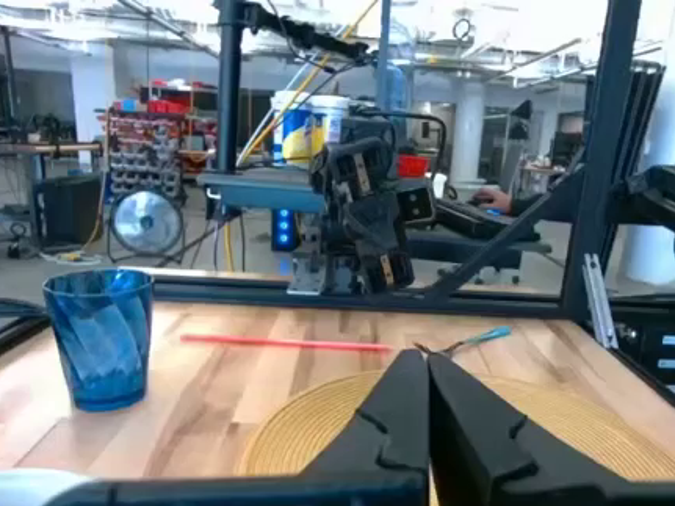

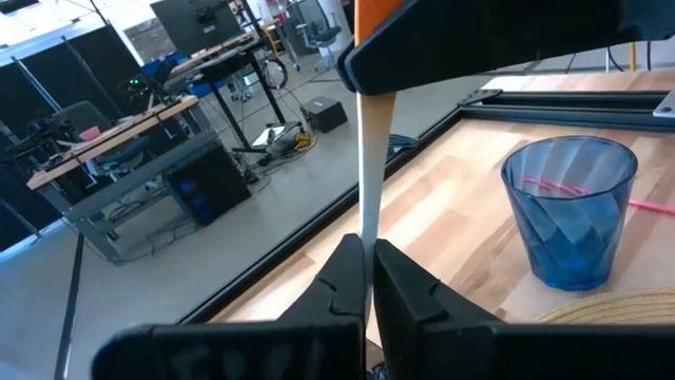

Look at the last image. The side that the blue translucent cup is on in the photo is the right.
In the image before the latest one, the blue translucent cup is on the left.
